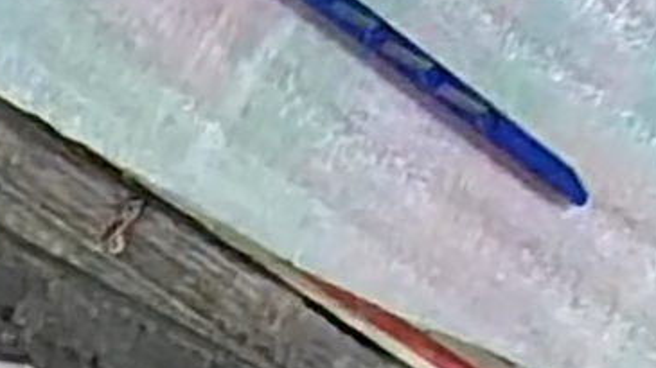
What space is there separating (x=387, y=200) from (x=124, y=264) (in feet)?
0.21

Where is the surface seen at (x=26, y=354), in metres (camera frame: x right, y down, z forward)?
(-0.066, 0.037, 0.286)

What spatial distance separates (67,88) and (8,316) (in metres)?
0.05

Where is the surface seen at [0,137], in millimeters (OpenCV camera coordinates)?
(-77, -11, 307)

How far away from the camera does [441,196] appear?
0.31 metres

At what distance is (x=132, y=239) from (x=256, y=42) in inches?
2.16

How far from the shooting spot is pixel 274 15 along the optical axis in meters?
0.31

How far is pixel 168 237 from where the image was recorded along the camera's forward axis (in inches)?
12.27

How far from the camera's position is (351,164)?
0.31 m

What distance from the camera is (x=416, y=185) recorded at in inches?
12.29

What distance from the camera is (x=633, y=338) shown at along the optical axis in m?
0.32

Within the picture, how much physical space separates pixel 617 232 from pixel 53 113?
13.4 cm

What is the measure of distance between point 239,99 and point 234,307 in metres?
0.05

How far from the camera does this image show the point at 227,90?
30.9 cm

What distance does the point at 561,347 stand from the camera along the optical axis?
1.022ft

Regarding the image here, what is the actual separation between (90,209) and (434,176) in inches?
3.18

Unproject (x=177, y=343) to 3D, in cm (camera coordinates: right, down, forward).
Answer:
(-3.3, 3.5, 29.4)

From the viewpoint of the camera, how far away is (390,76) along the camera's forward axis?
31.1 centimetres
